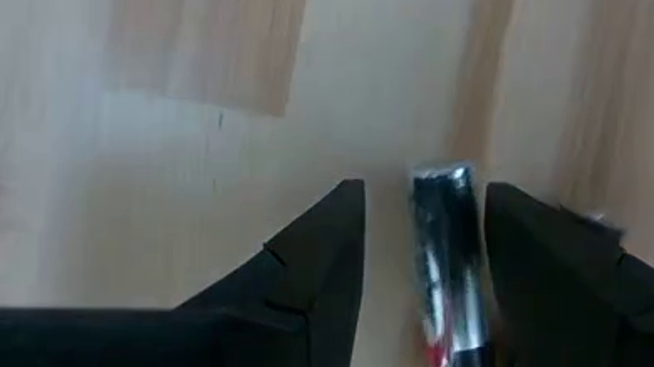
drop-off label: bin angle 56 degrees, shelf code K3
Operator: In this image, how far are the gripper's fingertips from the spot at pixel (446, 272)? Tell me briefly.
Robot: Approximately 1.2 centimetres.
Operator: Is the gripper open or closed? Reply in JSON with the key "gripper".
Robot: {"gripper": "open"}
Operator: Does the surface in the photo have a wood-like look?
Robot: Yes, it does.
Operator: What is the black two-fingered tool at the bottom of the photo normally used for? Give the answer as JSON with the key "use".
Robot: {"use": "gripping and picking up objects"}
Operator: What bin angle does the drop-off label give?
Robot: 56 degrees
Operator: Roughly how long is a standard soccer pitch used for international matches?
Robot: It is roughly 100 to 110 metres long.
